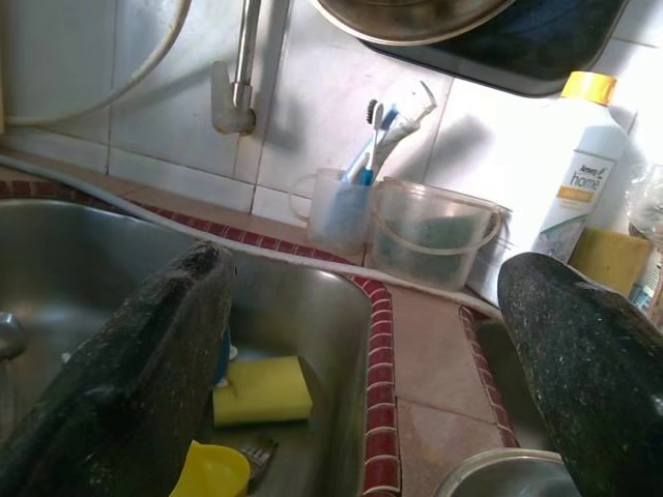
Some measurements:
Q1. Which is closest to the camera between the spot at (369, 348) and the spot at (616, 192)?
A1. the spot at (369, 348)

Q2. Which is closest to the camera between the spot at (455, 259) and the spot at (365, 227)?
A2. the spot at (455, 259)

Q3. Which is closest to the camera between the spot at (382, 450) and the spot at (145, 253)?
A3. the spot at (382, 450)

Q4. From this vantage point, how far off is the spot at (285, 120)? [cm] A rough figure will do.
A4. 48 centimetres

Q5. what's the real distance the spot at (616, 192) to the spot at (455, 259)
[cm] A rough figure will do.
A5. 23 centimetres

